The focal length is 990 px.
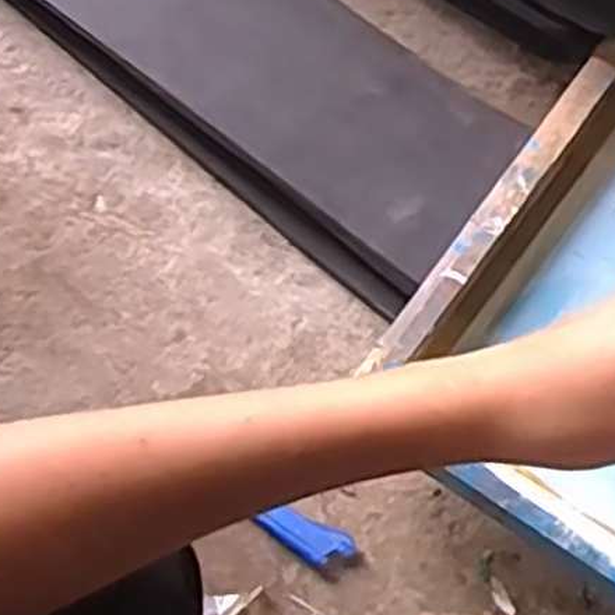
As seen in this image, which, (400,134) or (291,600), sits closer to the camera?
(291,600)

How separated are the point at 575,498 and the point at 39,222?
518mm

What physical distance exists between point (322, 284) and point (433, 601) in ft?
0.932

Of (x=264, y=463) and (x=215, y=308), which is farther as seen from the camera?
(x=215, y=308)

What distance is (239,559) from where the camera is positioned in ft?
2.474

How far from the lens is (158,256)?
2.894 ft

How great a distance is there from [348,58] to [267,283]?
22.0cm

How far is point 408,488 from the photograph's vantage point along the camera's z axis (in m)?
0.785

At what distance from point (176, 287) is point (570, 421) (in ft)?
1.981

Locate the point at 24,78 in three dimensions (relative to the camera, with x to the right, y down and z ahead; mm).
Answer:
(-273, -220, 959)

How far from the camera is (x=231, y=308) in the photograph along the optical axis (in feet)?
2.818

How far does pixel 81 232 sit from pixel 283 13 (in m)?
0.277

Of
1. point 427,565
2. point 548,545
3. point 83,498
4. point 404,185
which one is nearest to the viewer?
point 83,498

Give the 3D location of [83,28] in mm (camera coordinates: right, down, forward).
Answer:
(-200, -248, 889)

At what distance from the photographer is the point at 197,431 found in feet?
0.997

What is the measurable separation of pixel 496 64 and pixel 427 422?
2.478 feet

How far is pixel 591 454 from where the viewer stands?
30.7 centimetres

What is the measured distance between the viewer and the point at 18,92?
954mm

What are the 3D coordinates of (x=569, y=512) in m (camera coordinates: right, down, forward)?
(0.184, 0.145, 0.695)

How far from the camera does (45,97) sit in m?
0.949

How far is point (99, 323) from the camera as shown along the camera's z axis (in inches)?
33.37

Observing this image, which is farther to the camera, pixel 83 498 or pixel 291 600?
pixel 291 600

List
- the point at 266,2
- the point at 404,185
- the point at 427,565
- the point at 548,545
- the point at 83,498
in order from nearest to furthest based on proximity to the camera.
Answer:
the point at 83,498
the point at 548,545
the point at 427,565
the point at 404,185
the point at 266,2
